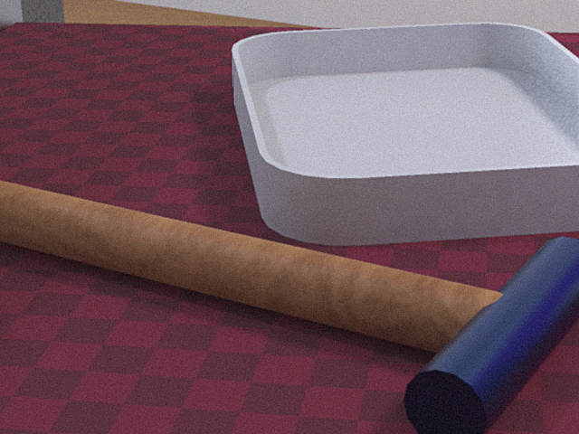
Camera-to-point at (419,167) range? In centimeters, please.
around 58.1 cm
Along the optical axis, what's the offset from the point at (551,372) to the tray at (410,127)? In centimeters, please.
around 23.0 cm
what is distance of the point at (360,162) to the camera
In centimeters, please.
around 58.9 cm
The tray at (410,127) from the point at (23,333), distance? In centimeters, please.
around 26.7 cm
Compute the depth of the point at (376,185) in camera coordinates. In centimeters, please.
around 49.7 cm
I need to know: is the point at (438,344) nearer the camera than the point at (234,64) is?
yes
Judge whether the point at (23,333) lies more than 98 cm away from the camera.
no
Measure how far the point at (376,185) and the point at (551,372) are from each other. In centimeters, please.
around 12.2 cm
